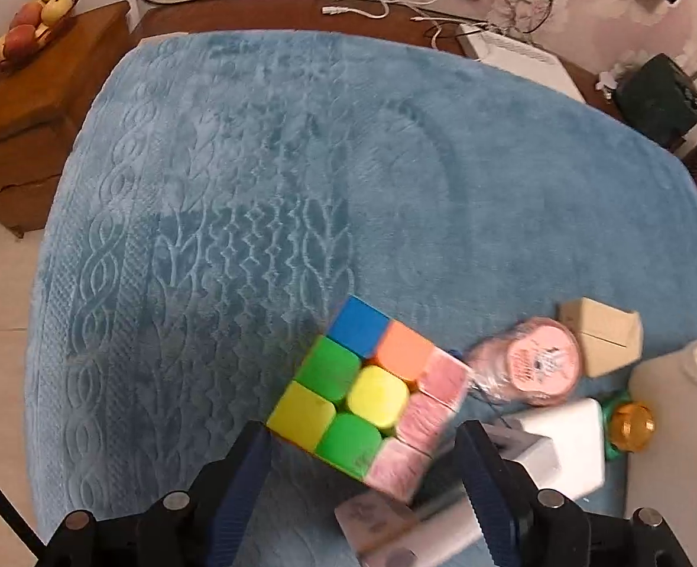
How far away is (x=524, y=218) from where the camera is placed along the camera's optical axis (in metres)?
0.216

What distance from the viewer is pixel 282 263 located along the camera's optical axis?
0.584 ft

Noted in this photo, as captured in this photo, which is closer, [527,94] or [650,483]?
[650,483]

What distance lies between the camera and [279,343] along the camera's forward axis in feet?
0.543

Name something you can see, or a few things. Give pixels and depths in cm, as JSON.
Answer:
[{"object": "white charger", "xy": [554, 454], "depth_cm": 11.8}, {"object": "cube", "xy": [368, 392], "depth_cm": 11.4}, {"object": "white bar", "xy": [412, 543], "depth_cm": 10.0}, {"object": "blue cloth", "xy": [252, 224], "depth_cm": 18.2}]

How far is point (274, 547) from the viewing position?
0.437 feet

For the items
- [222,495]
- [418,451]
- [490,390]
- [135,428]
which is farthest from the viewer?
[490,390]

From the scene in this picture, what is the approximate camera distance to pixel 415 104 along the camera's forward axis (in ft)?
0.758

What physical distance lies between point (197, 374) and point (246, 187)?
10.0 centimetres

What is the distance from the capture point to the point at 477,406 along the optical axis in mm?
172

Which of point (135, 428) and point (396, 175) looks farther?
point (396, 175)

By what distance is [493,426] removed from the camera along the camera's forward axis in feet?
0.506

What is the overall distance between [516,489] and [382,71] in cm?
26.7

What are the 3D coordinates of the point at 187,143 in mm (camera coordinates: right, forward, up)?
(-95, 192, 86)

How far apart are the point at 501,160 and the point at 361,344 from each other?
0.604 ft

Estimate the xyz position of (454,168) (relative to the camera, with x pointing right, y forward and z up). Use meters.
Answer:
(0.066, 0.217, 0.075)

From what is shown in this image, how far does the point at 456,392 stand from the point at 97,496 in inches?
6.91

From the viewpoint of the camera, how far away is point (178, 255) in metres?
0.170
